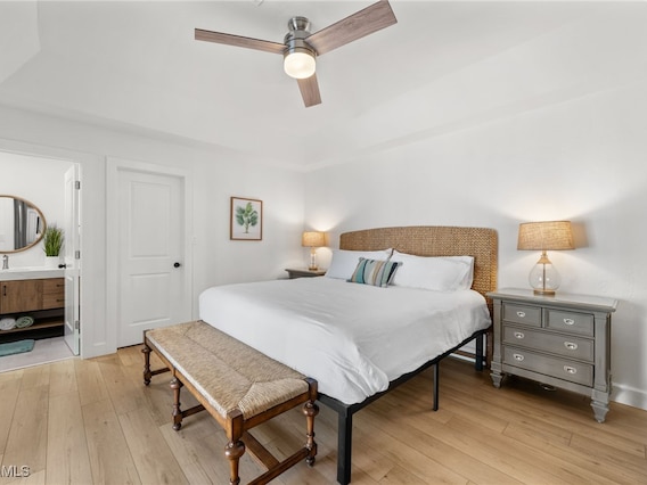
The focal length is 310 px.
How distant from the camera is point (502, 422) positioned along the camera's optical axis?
2116mm

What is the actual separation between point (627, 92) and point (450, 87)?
1.28 metres

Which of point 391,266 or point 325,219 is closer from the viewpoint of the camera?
point 391,266

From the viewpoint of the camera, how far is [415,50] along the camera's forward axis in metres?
2.46

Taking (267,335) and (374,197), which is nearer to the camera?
(267,335)

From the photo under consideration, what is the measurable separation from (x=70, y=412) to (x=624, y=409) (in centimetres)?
400

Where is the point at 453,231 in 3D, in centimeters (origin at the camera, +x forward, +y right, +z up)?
(336, 141, 12)

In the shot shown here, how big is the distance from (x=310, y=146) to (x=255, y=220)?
54.3 inches

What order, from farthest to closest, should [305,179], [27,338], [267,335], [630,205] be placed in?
[305,179]
[27,338]
[630,205]
[267,335]

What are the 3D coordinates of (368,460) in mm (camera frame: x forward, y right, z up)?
(1723, 249, -1220)

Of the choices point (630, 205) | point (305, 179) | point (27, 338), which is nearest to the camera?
point (630, 205)

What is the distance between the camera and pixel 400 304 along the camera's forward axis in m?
2.26

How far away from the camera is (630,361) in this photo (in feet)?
7.83

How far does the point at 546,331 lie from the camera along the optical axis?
2379mm

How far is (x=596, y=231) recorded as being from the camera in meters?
2.54

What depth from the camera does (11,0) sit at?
1.97 metres

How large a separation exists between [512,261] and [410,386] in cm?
155

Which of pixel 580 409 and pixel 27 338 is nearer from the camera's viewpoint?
pixel 580 409

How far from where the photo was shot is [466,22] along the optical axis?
7.06 ft

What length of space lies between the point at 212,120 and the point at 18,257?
3.29 meters

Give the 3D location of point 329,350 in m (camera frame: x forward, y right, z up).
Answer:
(1.66, 0.03, -0.58)

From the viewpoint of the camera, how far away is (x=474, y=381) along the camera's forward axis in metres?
2.76

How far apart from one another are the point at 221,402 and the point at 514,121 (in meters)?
3.37
